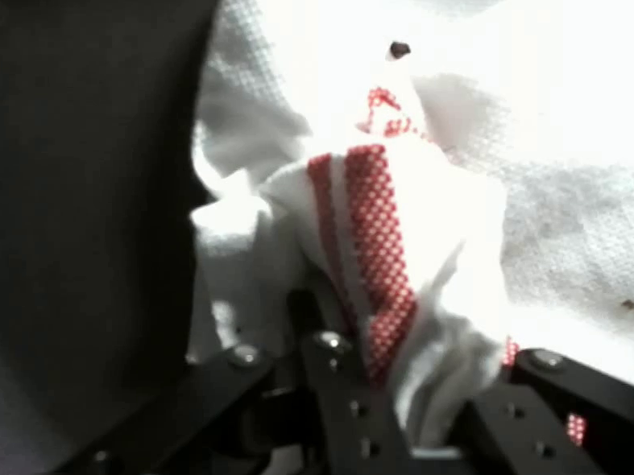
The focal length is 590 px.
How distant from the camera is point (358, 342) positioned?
13.1cm

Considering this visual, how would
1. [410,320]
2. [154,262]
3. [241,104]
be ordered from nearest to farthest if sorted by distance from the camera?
[410,320], [241,104], [154,262]

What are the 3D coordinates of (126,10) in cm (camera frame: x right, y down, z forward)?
(-5.7, -6.8, 17.2)

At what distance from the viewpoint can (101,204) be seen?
18.4 centimetres

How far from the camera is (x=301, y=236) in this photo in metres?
0.14

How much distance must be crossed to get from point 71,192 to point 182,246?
40 millimetres

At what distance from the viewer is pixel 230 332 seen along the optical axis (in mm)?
158

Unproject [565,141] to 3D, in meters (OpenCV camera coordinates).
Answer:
(0.063, -0.025, 0.162)

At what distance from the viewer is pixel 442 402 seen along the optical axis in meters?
0.12

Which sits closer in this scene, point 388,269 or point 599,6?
point 388,269

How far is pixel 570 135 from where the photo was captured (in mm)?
162

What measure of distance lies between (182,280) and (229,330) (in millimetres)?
39

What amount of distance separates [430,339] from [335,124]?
6.3 cm

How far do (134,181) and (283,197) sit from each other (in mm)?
65

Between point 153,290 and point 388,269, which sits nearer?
point 388,269

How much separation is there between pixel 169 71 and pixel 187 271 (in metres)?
0.06

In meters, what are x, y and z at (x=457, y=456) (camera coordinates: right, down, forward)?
(0.023, 0.036, 0.101)

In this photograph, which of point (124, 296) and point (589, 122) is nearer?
point (589, 122)

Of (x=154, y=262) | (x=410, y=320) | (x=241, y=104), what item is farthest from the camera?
(x=154, y=262)

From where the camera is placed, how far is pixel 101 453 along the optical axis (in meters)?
0.09

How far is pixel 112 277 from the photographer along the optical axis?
189 millimetres

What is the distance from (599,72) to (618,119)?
0.51 inches

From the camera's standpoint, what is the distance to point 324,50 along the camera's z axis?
15.6 centimetres
